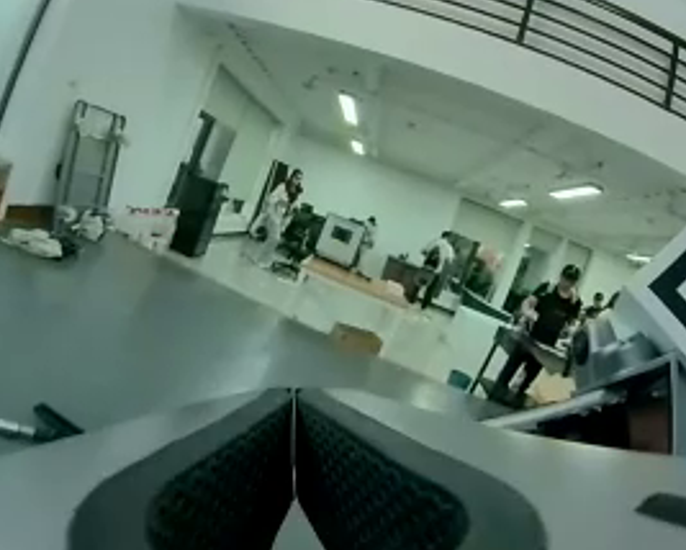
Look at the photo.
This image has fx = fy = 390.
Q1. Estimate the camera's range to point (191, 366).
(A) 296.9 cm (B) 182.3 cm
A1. B

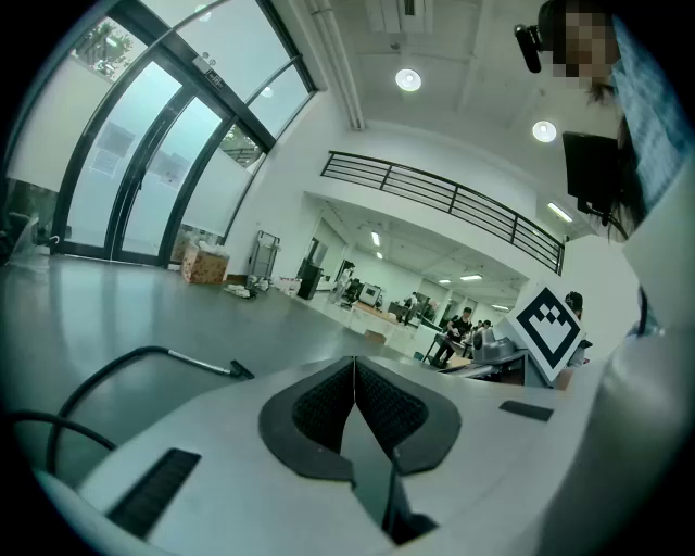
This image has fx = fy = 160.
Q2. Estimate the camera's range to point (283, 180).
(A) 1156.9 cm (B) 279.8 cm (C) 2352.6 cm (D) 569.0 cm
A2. B

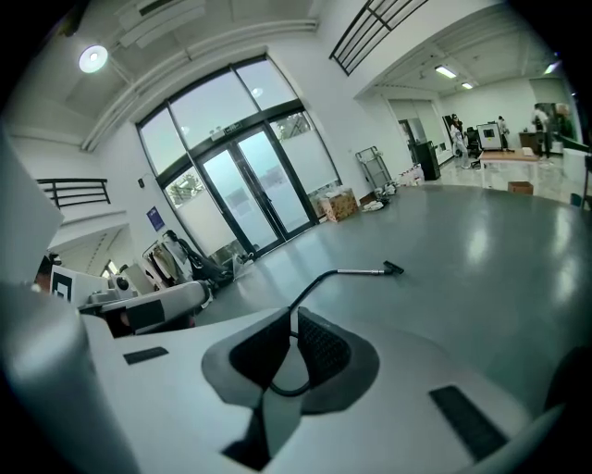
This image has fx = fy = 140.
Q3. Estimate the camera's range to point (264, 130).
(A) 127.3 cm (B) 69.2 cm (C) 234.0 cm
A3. C

